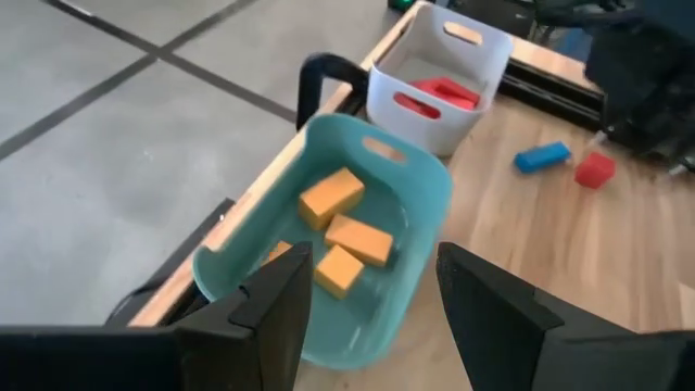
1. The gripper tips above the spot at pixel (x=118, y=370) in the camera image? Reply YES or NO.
YES.
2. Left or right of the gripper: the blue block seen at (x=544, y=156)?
Right for the blue block seen at (x=544, y=156).
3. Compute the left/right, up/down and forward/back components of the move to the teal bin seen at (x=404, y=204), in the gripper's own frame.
In the gripper frame, the offset from the fingertips to the teal bin seen at (x=404, y=204) is 4.6 cm right, 7.5 cm down and 24.6 cm forward.
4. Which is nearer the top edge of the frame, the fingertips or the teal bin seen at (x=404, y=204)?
The teal bin seen at (x=404, y=204) is nearer the top of the frame than the fingertips.
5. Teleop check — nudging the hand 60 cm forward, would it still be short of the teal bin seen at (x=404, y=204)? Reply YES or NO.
NO
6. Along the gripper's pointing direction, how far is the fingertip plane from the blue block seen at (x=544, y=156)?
The blue block seen at (x=544, y=156) is 33.6 cm ahead.
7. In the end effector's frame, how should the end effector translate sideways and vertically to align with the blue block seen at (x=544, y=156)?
To line the gripper up with the blue block seen at (x=544, y=156) in its own frame, it should move 23.3 cm right and 4.5 cm down.
